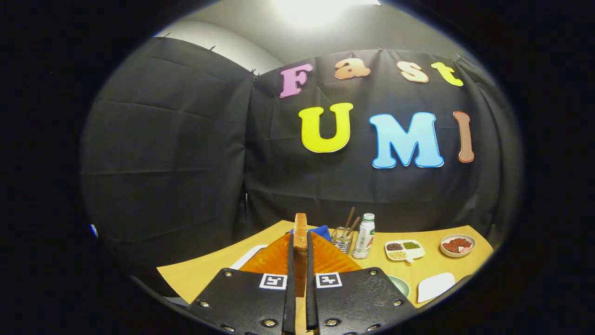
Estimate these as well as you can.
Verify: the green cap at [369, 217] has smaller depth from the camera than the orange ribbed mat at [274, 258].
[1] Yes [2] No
[2]

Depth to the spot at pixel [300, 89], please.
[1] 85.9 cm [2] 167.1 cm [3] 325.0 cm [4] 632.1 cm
[1]

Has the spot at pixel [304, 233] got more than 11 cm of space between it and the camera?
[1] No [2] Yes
[2]

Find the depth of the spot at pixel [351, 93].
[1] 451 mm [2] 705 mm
[2]

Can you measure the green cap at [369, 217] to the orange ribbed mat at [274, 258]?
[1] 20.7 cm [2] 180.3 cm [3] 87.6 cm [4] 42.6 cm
[4]

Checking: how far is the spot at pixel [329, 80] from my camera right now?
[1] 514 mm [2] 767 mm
[2]

